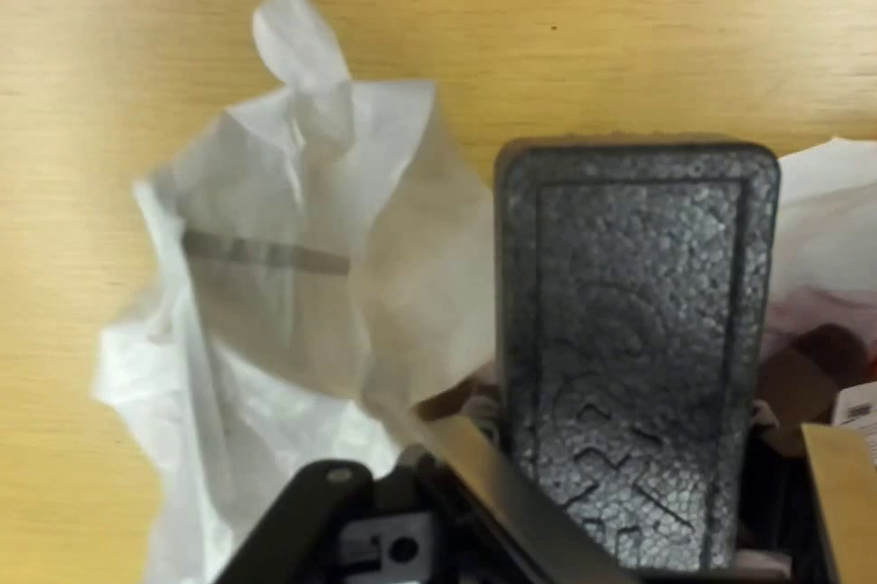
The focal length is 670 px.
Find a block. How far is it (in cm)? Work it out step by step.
Pixel: (638, 318)
Edges: (498, 355), (757, 355)
Size in pixels = 757 - 498 = 259 px
Actual size ≈ 5.0 cm
Depth = focal length * actual size / size in pixels = 670 * 5.0 / 259 = 12.9 cm
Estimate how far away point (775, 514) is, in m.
0.129
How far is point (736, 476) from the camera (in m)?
0.139
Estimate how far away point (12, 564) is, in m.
0.394
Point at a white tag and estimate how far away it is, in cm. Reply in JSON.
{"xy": [874, 412], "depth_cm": 27.0}
